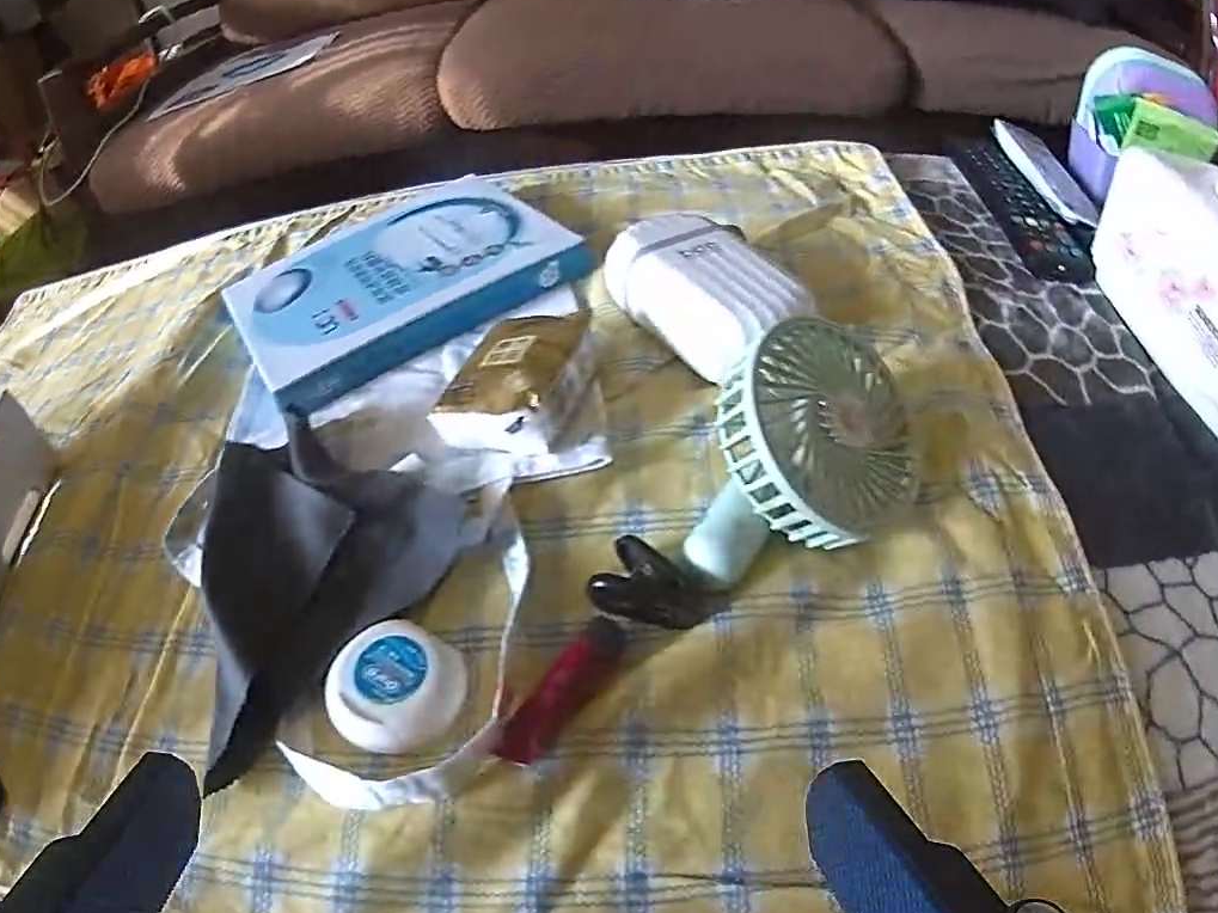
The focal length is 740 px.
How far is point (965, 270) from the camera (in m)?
0.34
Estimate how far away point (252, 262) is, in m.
0.47
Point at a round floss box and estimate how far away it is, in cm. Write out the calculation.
Location: (398, 682)
Endpoints: (358, 747), (431, 635)
Size in pixels = √((431 - 358)² + (747 - 635)²) = 134 px
True size ≈ 4.5 cm
Distance from the camera = focal length · true size / size in pixels = 740 · 4.5 / 134 = 24.9 cm
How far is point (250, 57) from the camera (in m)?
1.08
